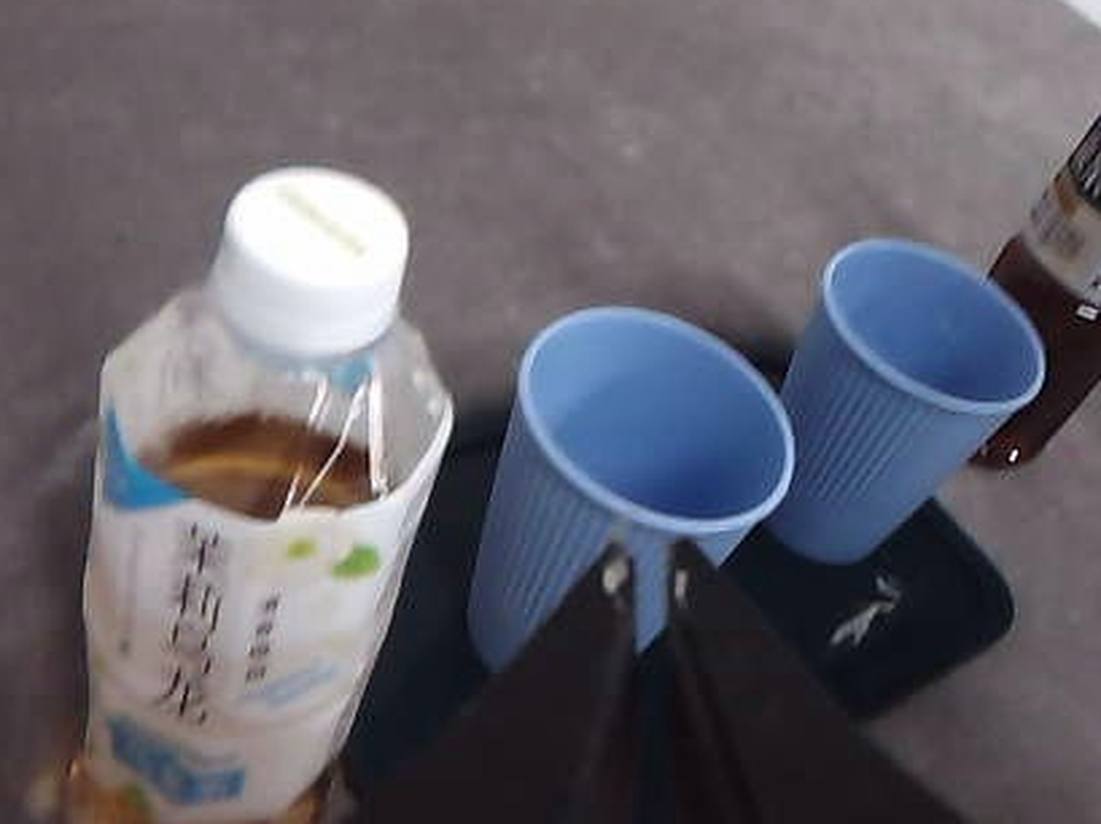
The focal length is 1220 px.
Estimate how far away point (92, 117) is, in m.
0.53
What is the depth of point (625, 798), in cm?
10.7
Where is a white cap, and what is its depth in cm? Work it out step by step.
Location: (305, 273)
Edges: (288, 353), (333, 172)
Size in the image = sqrt((333 - 288)^2 + (353 - 172)^2) = 187 px
Actual size: about 3.2 cm
Depth = focal length * actual size / size in the image = 1220 * 3.2 / 187 = 20.9 cm
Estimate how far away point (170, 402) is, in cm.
21.0
